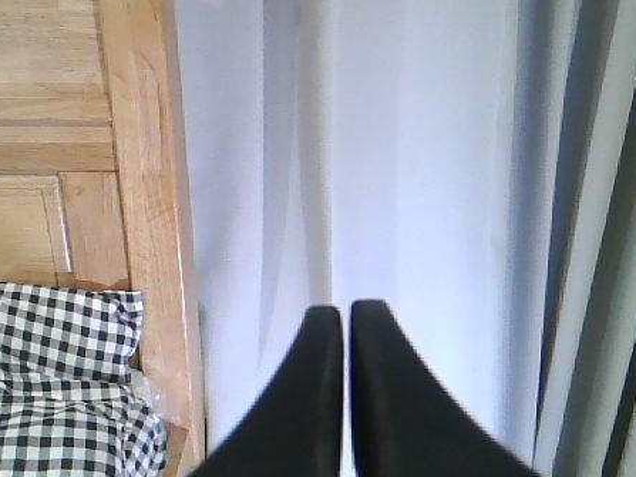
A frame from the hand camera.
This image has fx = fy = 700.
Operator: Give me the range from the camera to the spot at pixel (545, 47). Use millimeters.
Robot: 859
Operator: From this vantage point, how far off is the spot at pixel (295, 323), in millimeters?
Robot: 923
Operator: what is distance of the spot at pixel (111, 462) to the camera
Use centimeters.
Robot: 66.8
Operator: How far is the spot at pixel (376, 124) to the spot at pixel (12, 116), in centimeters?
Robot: 39.3
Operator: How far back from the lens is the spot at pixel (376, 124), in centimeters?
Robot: 82.2
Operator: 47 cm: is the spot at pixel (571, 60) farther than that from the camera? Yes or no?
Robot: yes
